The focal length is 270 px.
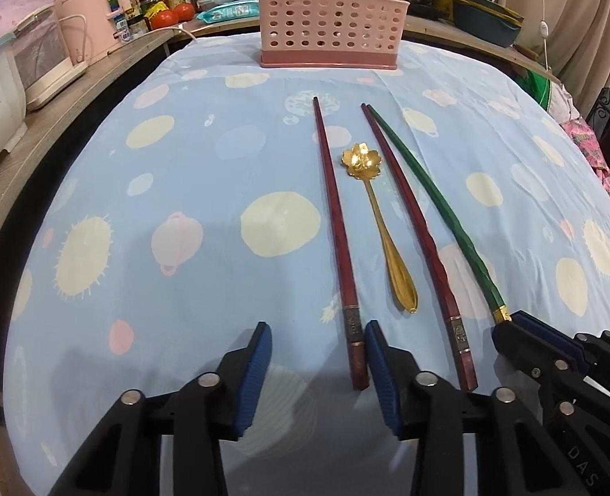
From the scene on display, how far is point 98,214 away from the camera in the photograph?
6.54 inches

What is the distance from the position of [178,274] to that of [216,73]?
0.268 meters

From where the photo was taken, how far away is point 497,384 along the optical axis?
0.336 ft

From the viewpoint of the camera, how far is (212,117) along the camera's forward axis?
221mm

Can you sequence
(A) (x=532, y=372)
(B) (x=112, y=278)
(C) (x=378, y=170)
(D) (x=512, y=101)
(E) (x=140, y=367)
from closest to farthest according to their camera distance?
(A) (x=532, y=372) → (E) (x=140, y=367) → (B) (x=112, y=278) → (C) (x=378, y=170) → (D) (x=512, y=101)

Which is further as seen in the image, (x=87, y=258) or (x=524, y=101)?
(x=524, y=101)

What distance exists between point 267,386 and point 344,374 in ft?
0.116

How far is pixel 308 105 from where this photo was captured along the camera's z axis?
0.226 metres

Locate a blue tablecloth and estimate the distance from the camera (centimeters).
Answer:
[182,181], 17.9 centimeters

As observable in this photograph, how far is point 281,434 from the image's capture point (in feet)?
0.324

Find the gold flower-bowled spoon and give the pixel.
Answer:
(378, 216)

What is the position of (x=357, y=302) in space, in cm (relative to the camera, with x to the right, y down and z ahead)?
(2.6, 2.6, 13.0)

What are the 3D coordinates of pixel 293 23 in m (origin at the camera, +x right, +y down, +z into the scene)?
(-0.017, -0.266, 0.242)

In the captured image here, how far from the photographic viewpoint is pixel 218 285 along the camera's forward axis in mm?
137

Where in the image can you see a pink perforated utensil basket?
[331, 16]

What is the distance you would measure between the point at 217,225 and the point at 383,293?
0.333 ft

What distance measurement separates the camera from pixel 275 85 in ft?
0.812

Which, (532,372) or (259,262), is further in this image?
(259,262)

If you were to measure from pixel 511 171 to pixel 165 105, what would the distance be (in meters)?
0.352

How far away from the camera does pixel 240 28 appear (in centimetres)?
46.1

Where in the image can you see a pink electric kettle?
[89,16]
